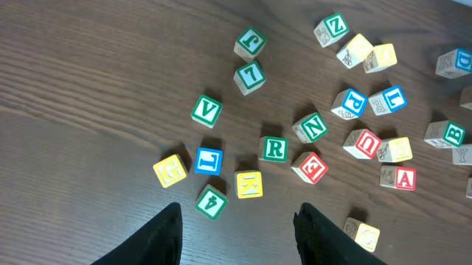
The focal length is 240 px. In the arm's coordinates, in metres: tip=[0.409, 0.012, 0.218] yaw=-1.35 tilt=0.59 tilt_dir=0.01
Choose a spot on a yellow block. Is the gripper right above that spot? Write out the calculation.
Yellow block: at (171, 171)
Where the gripper would land: (212, 177)
Error right in the picture ~ -0.050 m
Error up in the picture ~ 0.009 m
Picture right, in the arm's axes = (cos(yaw), sin(yaw)) = (cos(-1.35), sin(-1.35)) = (0.219, -0.976)
Picture up, in the arm's axes = (-sin(yaw), cos(yaw)) = (0.976, 0.219)
Move = error right * picture right + error up * picture up = -0.050 * (0.219, -0.976) + 0.009 * (0.976, 0.219) = (-0.002, 0.051) m
New position = tip + move = (0.409, 0.012) + (-0.002, 0.051) = (0.407, 0.063) m
Distance to move = sqrt((-0.002)**2 + 0.051**2) = 0.051 m
Lined up (within 0.02 m)? 0.051 >= 0.02, so no
